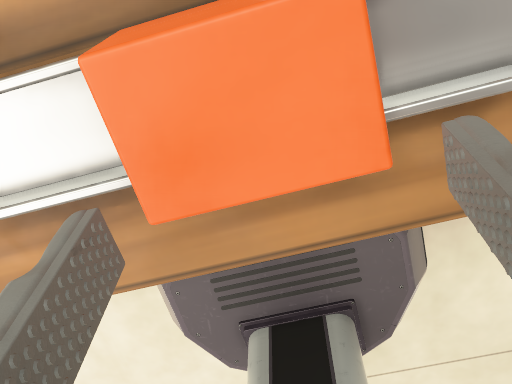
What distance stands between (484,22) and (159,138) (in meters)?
0.134

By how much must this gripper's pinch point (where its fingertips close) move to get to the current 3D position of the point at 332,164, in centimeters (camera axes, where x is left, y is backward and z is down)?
(-2.2, -2.1, -1.1)

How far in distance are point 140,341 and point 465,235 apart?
0.874 m

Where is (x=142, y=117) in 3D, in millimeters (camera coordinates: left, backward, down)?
(37, -160, -24)

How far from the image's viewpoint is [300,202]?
0.824 ft

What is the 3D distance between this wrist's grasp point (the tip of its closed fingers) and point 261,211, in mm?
108

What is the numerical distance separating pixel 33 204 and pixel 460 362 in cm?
137.8

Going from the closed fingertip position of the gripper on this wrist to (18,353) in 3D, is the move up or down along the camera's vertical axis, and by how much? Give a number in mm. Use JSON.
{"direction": "down", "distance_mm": 31}

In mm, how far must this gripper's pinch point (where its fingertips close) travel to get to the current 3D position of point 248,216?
110

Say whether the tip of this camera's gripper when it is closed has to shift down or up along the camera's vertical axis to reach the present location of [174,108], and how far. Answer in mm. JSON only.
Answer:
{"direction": "up", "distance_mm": 29}

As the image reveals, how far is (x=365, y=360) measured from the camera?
1339 mm

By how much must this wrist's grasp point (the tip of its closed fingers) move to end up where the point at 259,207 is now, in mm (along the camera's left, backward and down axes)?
(2, -107, 6)

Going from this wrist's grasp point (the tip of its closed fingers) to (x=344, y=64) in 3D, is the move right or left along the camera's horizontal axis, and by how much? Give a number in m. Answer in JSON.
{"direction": "right", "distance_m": 0.023}

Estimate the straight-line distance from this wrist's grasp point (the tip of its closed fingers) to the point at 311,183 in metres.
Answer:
0.029

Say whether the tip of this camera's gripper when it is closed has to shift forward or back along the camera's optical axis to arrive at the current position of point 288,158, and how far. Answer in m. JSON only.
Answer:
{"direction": "forward", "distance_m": 0.020}

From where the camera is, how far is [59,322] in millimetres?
115

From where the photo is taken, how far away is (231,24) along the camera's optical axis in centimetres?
14.6

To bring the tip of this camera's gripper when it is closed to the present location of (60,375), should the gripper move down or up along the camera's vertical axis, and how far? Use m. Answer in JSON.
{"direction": "down", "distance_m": 0.039}

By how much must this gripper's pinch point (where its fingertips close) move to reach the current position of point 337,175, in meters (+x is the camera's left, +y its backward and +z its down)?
(-0.024, -0.023, -0.007)

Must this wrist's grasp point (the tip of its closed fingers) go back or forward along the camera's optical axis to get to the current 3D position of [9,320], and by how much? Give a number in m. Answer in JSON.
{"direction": "back", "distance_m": 0.041}
